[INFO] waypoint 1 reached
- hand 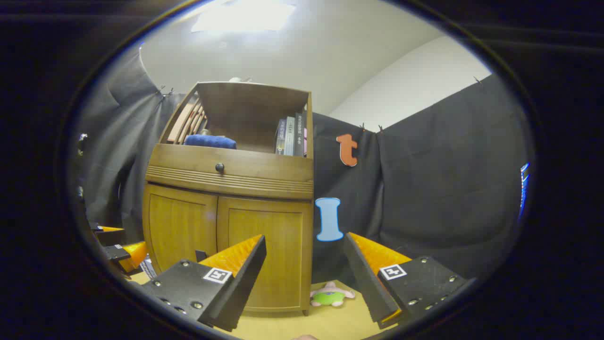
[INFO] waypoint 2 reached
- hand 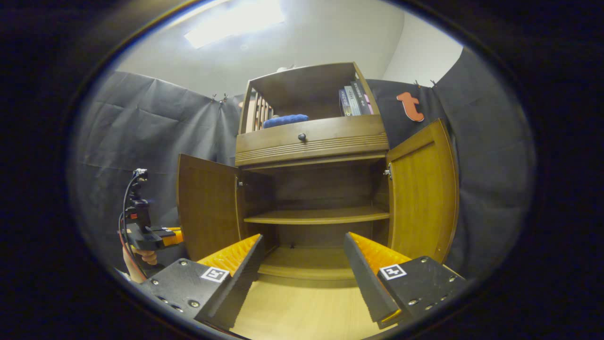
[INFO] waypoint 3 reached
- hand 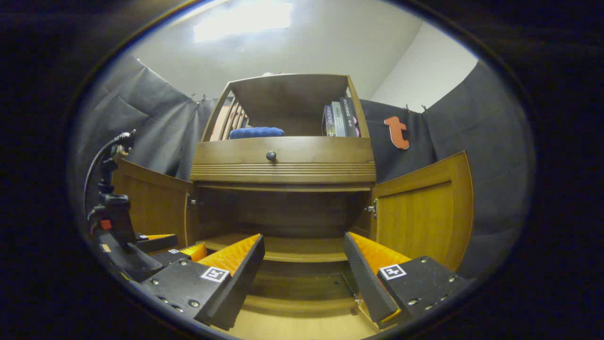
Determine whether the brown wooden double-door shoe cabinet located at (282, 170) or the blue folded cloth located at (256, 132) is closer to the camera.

The brown wooden double-door shoe cabinet.

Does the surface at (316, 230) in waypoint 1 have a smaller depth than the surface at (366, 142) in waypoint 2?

No.

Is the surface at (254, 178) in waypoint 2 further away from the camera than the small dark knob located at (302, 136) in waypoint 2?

Yes.

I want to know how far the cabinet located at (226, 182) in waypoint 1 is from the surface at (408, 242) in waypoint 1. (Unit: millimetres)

947 mm.

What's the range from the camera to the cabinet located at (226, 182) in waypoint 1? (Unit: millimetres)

363 mm.

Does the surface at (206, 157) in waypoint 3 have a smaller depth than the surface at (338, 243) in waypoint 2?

Yes.

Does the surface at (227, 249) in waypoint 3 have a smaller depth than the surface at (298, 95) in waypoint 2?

Yes.

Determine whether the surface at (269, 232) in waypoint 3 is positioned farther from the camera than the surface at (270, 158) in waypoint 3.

Yes.

